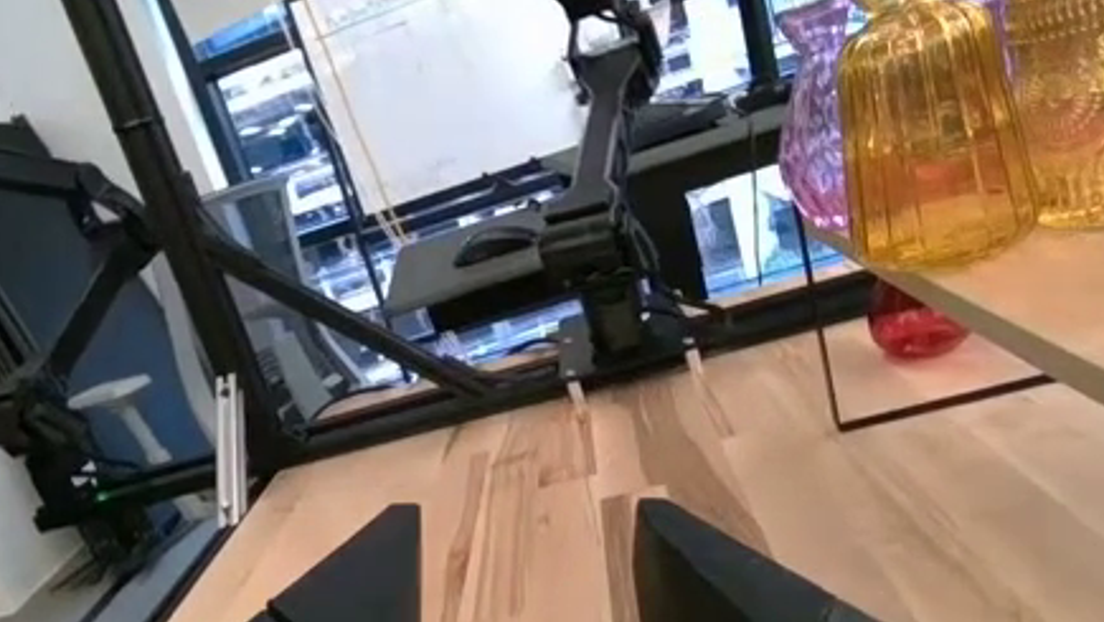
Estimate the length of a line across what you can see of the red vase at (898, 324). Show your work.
True size ≈ 6.0 cm
Endpoints: (870, 308), (944, 352)
Size in pixels = sqrt((944 - 870)^2 + (352 - 308)^2) = 86 px
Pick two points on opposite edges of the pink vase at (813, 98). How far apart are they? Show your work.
True size ≈ 10.5 cm
Endpoints: (813, 1), (813, 222)
Size in pixels = 222 - 1 = 221 px
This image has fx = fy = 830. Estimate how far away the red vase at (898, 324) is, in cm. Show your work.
Depth = focal length * true size / size in pixels = 830 * 6.0 / 86 = 57.9 cm
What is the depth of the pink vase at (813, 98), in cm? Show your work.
Depth = focal length * true size / size in pixels = 830 * 10.5 / 221 = 39.4 cm
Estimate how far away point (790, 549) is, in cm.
43.3
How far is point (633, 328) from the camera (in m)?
0.745
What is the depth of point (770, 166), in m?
1.098
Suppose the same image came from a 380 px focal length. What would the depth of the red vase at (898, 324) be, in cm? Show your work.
Depth = focal length * true size / size in pixels = 380 * 6.0 / 86 = 26.5 cm
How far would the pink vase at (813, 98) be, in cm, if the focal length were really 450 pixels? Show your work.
Depth = focal length * true size / size in pixels = 450 * 10.5 / 221 = 21.4 cm
